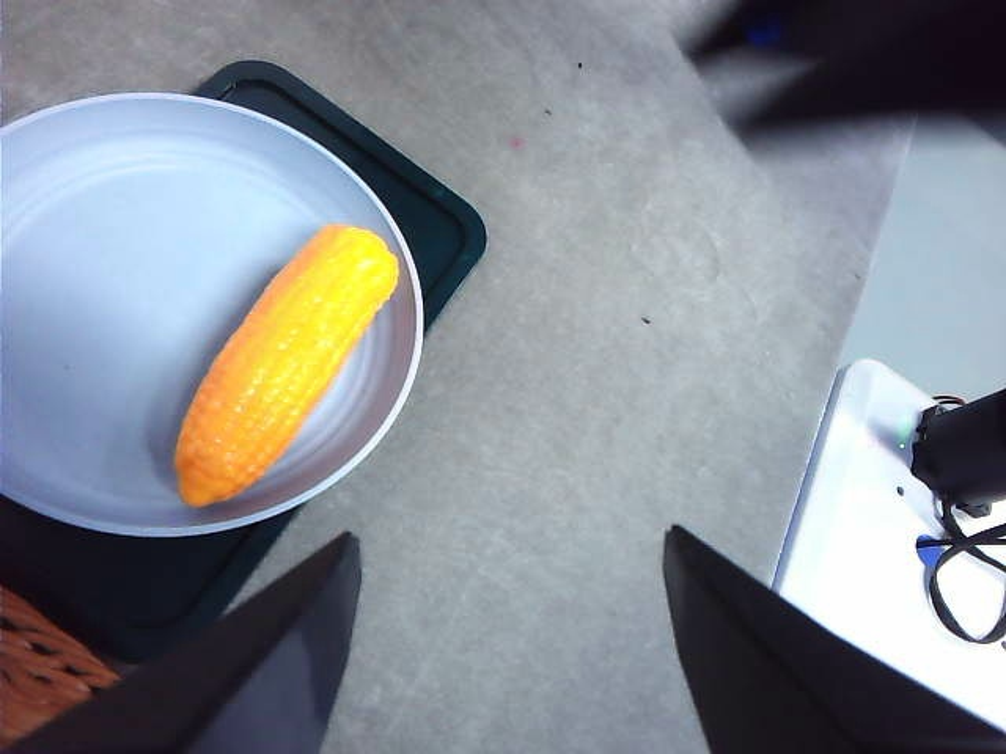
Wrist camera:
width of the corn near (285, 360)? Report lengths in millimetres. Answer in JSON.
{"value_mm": 43}
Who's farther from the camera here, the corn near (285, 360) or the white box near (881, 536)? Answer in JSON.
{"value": "white box"}
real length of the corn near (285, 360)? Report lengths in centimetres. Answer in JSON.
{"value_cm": 13.6}
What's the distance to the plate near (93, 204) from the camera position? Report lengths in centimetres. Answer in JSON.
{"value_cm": 32.5}
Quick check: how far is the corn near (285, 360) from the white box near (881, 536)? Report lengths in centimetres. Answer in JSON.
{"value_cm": 35.6}
